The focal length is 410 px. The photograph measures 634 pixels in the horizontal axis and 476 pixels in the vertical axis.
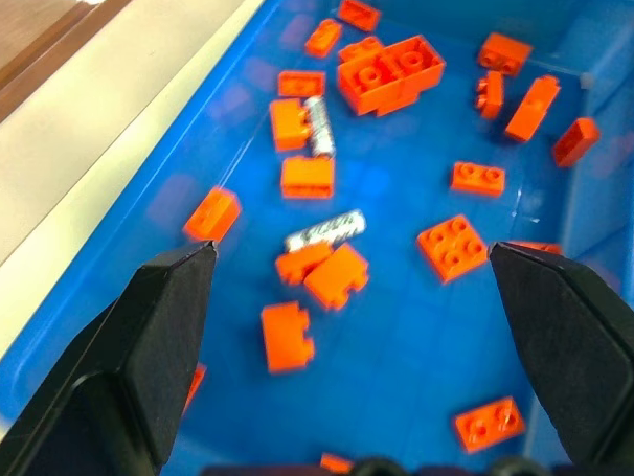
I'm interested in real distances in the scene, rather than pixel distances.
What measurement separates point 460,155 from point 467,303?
98mm

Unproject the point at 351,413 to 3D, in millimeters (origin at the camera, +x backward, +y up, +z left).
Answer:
(-197, -84, -16)

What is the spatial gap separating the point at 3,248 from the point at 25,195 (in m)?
0.037

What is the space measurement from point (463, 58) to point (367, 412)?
0.252 m

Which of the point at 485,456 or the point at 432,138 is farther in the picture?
the point at 432,138

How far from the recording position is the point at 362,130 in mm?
272

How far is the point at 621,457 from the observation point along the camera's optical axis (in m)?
0.061

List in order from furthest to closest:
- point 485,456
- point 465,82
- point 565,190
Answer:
1. point 465,82
2. point 565,190
3. point 485,456

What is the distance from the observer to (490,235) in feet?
0.773

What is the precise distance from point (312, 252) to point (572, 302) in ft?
0.520

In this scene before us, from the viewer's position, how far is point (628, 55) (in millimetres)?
247

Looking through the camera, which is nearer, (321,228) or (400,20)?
(321,228)

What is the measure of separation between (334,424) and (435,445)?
48 millimetres

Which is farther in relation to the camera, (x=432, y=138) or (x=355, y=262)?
(x=432, y=138)

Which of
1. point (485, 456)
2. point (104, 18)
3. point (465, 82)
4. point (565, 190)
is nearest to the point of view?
point (485, 456)

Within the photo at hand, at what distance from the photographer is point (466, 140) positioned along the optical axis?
26.6 centimetres

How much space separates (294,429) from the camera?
19.4 cm

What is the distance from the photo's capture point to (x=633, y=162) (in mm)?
196

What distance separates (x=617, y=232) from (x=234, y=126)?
0.208 meters

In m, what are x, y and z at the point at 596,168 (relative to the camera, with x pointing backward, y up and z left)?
(-0.229, 0.039, -0.159)

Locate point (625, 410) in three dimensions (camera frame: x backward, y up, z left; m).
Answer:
(-0.058, -0.025, -0.044)

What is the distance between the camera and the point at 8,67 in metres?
0.290

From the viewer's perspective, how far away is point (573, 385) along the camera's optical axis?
0.223ft
